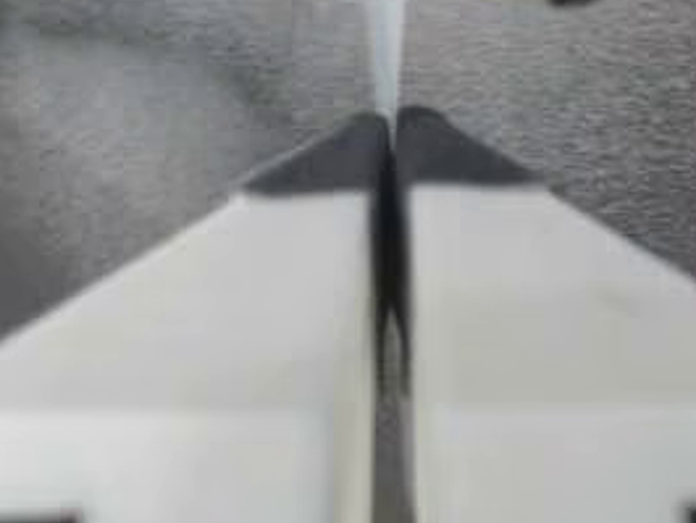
| point [127, 17] distance from viewpoint (meters) | 0.326 |
| far object point [450, 106] vs point [108, 316] | point [450, 106] |
| viewer distance to point [30, 101] (meters) | 0.370 |
| lens-to-point [35, 371] distance (meters) | 0.073 |
| point [542, 69] z distance from camera (meters) | 0.249 |
